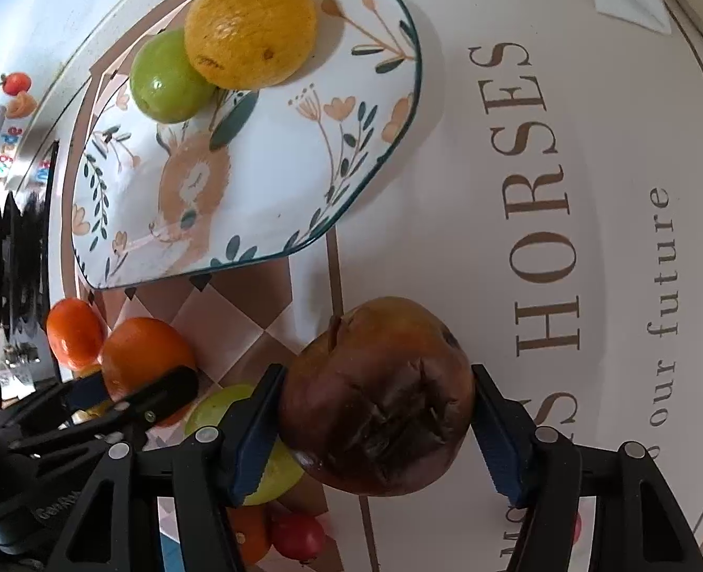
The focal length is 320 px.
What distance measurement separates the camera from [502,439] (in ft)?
0.23

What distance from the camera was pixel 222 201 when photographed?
0.502 feet

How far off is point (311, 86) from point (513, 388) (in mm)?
164

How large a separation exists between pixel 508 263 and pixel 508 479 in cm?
8.2

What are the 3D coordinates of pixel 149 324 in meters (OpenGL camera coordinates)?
(-0.109, -0.020, -0.149)

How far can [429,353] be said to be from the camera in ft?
0.26

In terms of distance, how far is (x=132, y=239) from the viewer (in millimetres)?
184

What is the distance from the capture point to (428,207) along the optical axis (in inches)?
4.99

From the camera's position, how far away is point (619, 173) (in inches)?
3.79

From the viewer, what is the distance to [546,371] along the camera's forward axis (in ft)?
0.37

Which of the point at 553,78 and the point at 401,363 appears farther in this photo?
the point at 553,78

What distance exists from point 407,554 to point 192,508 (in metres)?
0.15

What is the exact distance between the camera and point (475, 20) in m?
0.11

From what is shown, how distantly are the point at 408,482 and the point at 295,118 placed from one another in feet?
0.50

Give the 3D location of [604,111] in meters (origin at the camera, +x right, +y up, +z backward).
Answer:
(0.110, 0.078, -0.095)

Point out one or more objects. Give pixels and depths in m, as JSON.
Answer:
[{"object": "wrinkled brown fruit", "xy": [372, 349], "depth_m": 0.081}]

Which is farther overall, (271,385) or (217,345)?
(217,345)

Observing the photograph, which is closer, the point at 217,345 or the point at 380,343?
the point at 380,343
